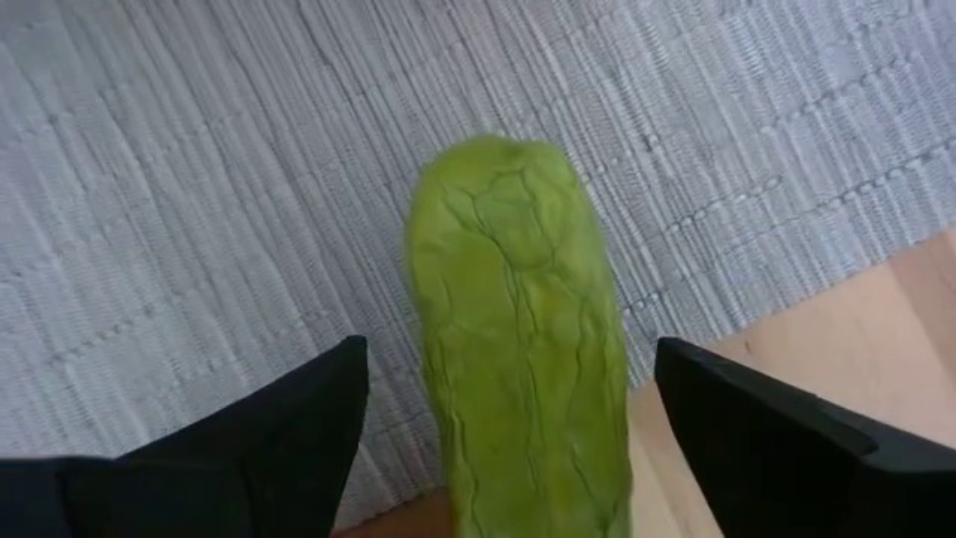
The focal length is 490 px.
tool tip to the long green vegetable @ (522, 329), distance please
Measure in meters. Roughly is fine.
About 0.02 meters.
